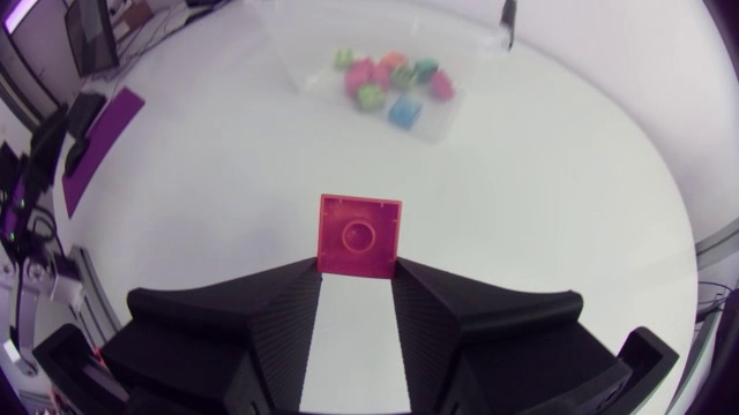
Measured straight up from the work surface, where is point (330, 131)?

About 0.0 centimeters

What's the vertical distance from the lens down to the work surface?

About 26.9 centimeters

